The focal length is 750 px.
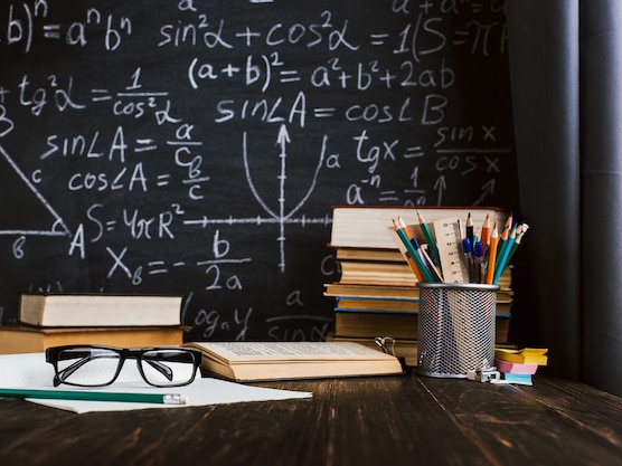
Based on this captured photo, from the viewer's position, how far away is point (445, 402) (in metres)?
0.86

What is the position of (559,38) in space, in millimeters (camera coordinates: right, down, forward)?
(431, -337, 1289)

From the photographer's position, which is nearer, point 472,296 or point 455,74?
point 472,296

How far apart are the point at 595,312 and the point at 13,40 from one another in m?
1.41

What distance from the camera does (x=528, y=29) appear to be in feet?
4.55

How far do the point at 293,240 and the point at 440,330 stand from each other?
594 mm

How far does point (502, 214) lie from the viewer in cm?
137

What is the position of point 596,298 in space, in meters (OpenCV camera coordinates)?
(0.46, 0.11, 1.19)

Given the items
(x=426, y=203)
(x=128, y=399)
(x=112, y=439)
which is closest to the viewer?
(x=112, y=439)

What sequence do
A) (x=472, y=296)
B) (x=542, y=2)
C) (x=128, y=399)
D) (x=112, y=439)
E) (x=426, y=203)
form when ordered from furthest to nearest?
1. (x=426, y=203)
2. (x=542, y=2)
3. (x=472, y=296)
4. (x=128, y=399)
5. (x=112, y=439)

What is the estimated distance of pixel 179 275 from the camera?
166cm

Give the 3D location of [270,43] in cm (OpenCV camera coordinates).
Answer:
(-9, -43, 169)

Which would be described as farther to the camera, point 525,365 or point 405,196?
point 405,196

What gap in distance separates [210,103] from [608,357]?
3.28 ft

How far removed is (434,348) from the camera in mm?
1121

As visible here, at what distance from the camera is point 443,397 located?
35.7 inches

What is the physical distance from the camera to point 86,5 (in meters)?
1.75

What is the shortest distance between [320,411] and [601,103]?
0.76 meters

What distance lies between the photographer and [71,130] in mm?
1719

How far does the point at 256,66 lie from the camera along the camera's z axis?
1693 millimetres

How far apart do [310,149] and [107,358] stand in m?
0.88

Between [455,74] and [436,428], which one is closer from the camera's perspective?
[436,428]

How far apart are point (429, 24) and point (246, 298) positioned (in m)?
0.74
